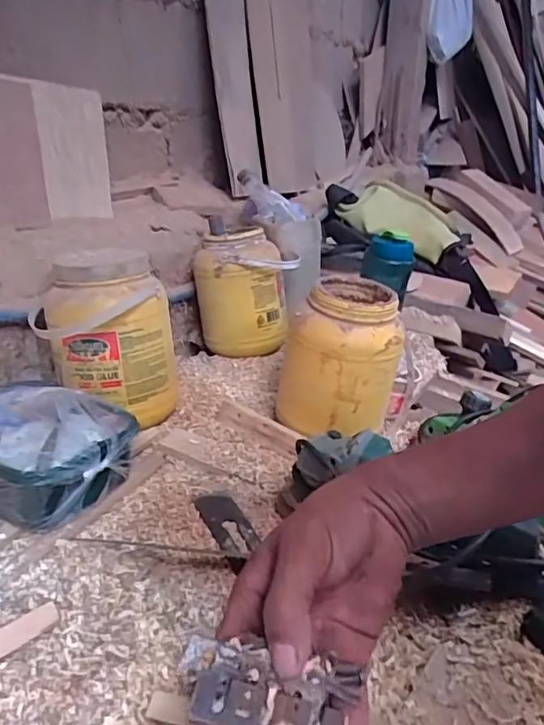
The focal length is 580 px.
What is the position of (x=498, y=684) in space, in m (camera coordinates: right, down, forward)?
(0.193, 0.275, 0.493)

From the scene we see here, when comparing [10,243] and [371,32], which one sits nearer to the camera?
[10,243]

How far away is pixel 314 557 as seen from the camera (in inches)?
12.69

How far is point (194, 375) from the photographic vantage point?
3.233 ft

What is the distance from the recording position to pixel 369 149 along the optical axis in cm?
192.2

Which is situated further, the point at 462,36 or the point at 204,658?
the point at 462,36

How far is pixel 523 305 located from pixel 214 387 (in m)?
1.342

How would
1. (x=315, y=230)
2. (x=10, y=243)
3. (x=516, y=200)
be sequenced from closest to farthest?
(x=10, y=243) → (x=315, y=230) → (x=516, y=200)

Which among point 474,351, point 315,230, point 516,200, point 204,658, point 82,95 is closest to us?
point 204,658

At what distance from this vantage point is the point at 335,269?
1295 mm

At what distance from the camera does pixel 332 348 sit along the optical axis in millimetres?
748

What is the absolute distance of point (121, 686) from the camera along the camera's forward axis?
0.446 m

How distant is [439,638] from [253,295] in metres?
0.619

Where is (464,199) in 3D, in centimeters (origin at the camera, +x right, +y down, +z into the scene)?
(68.6, -58.2, 206.7)

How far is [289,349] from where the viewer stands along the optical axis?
0.773m

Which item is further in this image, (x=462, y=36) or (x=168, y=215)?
(x=462, y=36)

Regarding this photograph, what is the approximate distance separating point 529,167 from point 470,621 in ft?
7.108

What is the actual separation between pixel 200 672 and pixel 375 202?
129.4 cm

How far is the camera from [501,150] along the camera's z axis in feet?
7.521

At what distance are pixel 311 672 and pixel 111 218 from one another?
0.828m

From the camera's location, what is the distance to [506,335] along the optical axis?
1.146 metres

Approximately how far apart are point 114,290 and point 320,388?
291 mm

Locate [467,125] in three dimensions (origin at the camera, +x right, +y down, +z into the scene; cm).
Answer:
(76.7, -92.9, 227.3)
